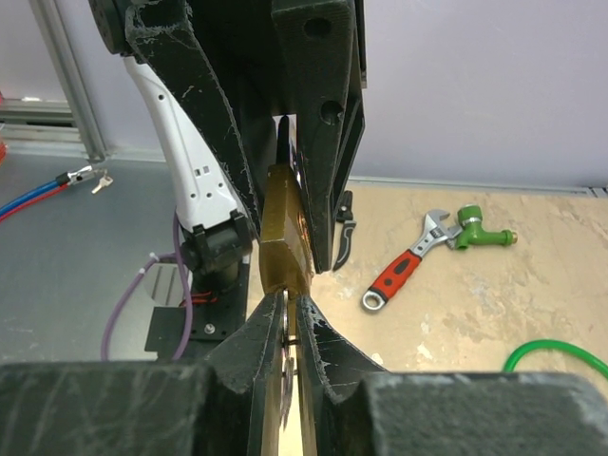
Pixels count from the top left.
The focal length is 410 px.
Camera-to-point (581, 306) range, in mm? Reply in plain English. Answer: Looks like 641 millimetres.
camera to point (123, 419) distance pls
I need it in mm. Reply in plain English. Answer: Somewhere near 30 millimetres.
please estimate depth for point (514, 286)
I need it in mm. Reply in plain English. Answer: It's 655 millimetres away.
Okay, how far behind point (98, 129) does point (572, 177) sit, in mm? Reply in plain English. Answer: About 130 millimetres.
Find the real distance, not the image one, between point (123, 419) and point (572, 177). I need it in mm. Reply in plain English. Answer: Around 1016 millimetres, point to point.
